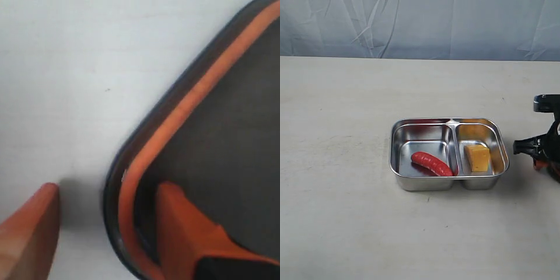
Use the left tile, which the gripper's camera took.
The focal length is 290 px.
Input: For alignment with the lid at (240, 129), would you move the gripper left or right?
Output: right
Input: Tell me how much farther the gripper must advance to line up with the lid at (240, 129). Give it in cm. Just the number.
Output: 2.2
